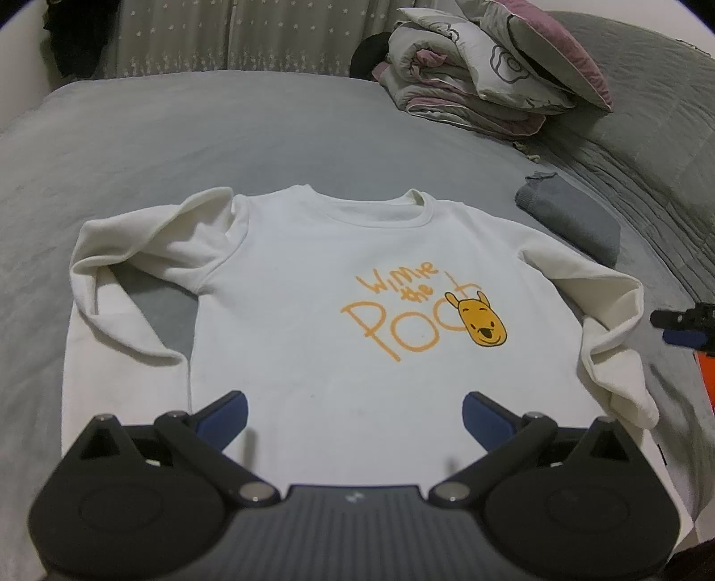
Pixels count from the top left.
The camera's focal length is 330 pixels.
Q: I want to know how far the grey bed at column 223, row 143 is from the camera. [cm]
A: 42.9
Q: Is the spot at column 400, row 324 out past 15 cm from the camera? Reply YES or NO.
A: YES
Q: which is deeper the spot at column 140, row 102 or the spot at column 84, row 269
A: spot at column 140, row 102
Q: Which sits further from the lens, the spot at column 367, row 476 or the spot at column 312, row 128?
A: spot at column 312, row 128
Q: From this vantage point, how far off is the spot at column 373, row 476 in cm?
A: 16.3
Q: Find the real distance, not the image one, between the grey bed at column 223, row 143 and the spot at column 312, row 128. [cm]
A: 18.4
